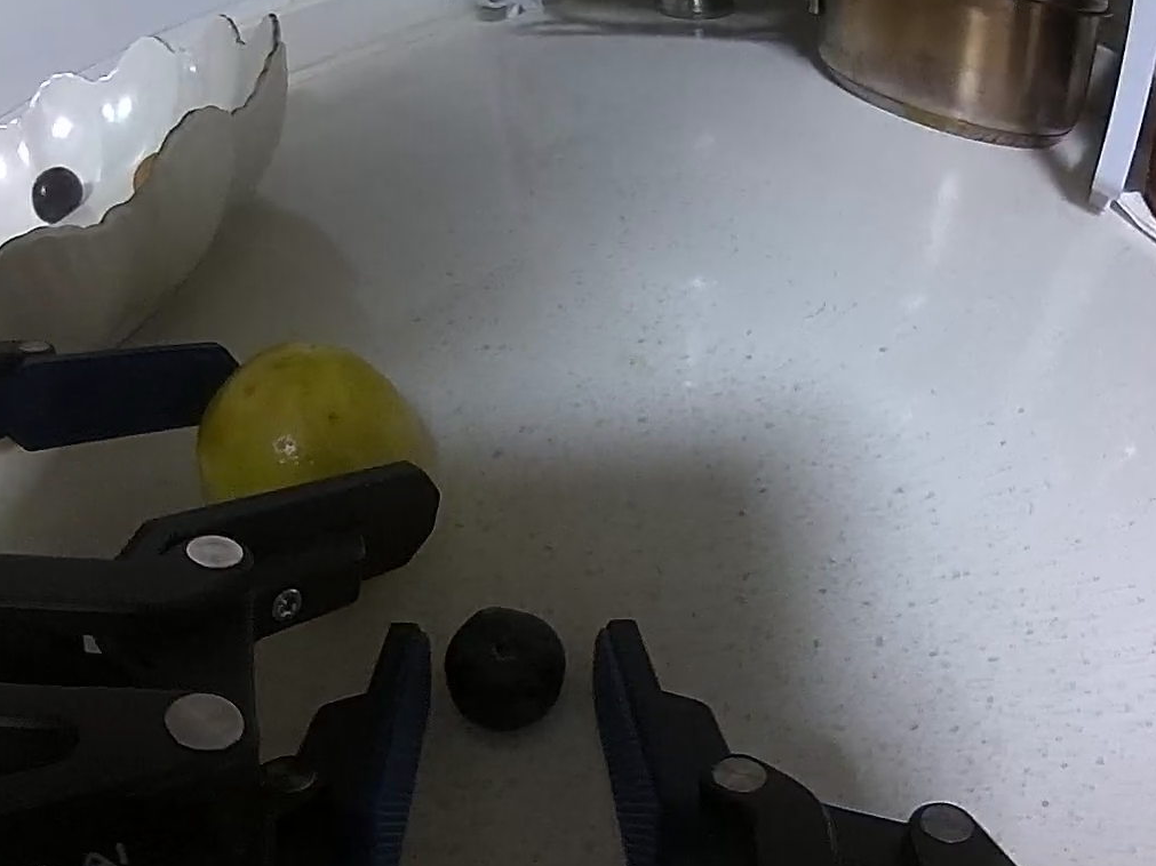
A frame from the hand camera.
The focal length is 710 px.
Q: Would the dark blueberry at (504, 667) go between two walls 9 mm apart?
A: no
